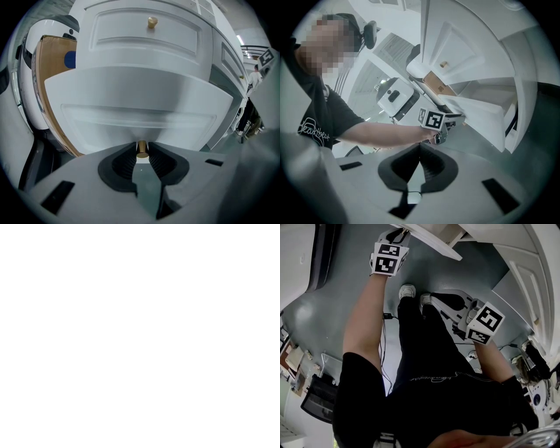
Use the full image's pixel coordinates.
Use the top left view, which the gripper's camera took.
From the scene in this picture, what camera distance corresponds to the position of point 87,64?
0.111 m

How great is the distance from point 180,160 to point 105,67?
196 mm

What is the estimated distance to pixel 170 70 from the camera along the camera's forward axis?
13.3 centimetres

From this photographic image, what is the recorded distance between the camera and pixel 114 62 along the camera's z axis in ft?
0.382

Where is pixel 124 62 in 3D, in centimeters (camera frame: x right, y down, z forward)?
(-3.4, -10.5, 11.9)

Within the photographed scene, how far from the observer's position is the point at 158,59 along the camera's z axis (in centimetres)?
11.7

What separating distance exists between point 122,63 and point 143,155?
0.183 metres

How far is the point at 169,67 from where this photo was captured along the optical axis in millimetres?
128

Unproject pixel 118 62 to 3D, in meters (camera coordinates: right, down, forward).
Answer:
(-0.047, -0.105, 0.118)

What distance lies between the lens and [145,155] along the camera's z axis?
0.102m

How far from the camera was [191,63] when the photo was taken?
117mm

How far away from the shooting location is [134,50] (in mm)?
109

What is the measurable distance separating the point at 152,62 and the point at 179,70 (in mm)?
65

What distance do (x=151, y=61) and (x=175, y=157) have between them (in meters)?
0.168

